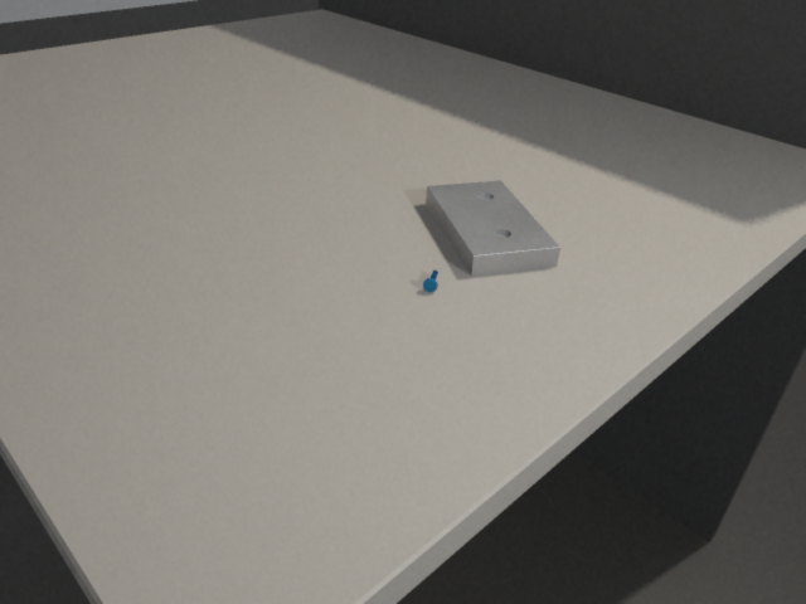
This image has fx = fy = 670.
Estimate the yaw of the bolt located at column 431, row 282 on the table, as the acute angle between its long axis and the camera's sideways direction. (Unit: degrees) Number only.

76

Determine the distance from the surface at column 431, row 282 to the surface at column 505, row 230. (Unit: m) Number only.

0.10

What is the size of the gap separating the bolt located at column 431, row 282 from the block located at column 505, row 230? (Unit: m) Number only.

0.03

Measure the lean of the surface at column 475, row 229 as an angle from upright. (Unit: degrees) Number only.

90

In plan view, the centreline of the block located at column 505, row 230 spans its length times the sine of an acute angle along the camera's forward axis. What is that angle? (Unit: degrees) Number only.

75

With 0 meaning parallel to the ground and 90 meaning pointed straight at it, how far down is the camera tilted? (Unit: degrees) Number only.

35

